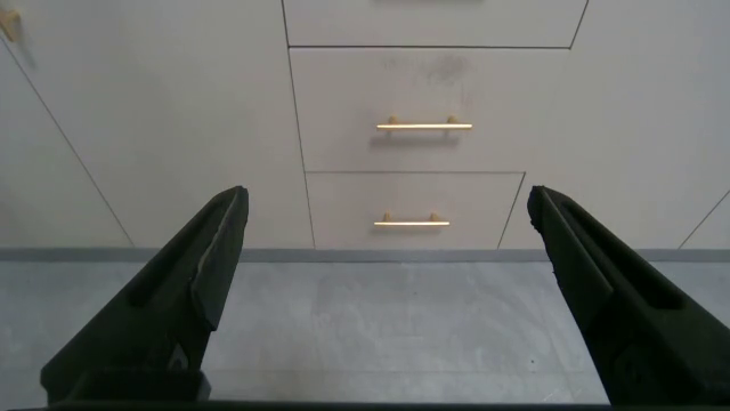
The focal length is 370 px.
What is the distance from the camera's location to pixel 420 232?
2.703 ft

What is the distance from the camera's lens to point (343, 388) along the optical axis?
706 millimetres

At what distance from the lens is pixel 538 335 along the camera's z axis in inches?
30.62

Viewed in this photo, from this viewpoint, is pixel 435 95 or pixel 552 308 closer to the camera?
pixel 435 95

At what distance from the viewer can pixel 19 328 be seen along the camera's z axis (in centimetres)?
79.1

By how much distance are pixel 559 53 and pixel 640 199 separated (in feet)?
1.388

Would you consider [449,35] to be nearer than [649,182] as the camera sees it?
Yes

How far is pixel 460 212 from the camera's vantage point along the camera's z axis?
0.780m

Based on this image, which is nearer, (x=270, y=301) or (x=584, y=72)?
(x=584, y=72)

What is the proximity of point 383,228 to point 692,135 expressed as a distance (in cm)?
59.1

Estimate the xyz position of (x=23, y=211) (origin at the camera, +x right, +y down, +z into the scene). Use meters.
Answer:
(-0.696, 0.015, 0.753)

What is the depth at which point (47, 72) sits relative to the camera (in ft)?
1.813

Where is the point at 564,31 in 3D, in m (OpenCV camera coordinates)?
(0.282, -0.245, 0.524)

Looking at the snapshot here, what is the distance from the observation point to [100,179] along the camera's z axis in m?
0.699

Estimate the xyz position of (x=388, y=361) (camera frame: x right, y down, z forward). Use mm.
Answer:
(48, 311, 738)

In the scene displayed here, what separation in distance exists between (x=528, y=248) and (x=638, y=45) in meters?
0.473

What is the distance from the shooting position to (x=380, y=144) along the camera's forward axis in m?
0.651

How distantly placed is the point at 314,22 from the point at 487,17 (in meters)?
0.237

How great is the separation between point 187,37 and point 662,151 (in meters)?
0.826

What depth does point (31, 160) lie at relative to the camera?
0.667m

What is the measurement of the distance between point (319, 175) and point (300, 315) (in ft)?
1.048
